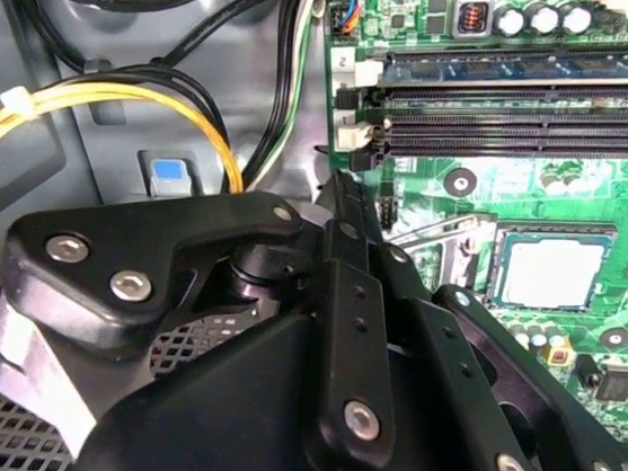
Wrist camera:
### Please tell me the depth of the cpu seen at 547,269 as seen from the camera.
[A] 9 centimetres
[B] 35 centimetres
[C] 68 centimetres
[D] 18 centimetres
[D] 18 centimetres

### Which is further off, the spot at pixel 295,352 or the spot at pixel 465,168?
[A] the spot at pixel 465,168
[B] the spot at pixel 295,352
[A] the spot at pixel 465,168

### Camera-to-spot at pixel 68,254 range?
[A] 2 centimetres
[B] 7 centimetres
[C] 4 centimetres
[B] 7 centimetres

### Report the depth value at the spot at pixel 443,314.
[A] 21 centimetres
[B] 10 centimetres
[B] 10 centimetres

